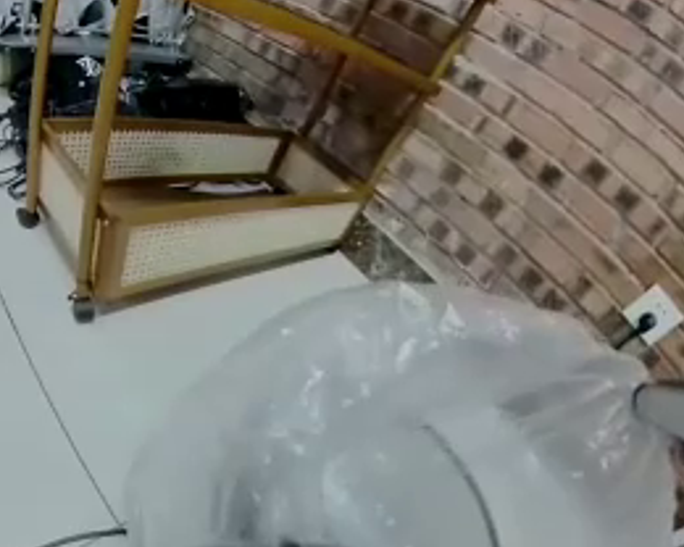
camera range to the spot at (53,248) - 566 mm
proximity winner the spot at (35,209) vs the spot at (264,261) - the spot at (35,209)
depth to the spot at (3,324) - 419 mm
distance from camera to the spot at (585,287) - 768 mm
